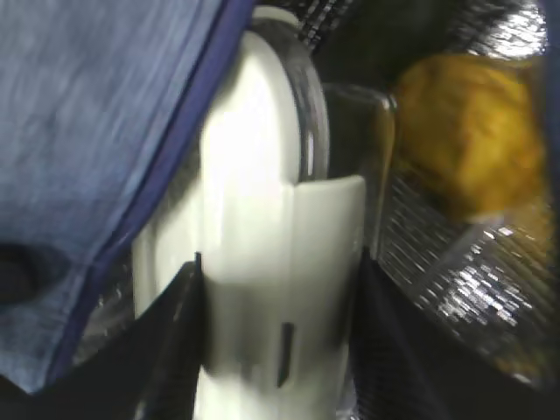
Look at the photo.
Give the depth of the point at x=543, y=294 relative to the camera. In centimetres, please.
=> 20.9 centimetres.
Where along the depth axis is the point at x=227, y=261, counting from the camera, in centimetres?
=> About 9.9 centimetres.
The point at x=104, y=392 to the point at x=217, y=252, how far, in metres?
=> approx 0.043 metres
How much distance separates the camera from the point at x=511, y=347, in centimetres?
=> 21.4 centimetres, roughly.
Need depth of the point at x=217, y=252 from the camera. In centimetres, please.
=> 10.1 centimetres or so.
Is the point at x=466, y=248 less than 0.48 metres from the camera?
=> yes
